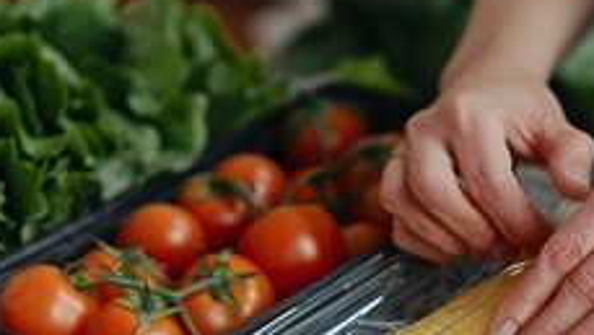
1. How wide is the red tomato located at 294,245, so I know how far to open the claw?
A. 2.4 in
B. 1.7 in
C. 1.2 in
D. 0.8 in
B
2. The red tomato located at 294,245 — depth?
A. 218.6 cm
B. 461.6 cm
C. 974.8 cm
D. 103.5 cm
D
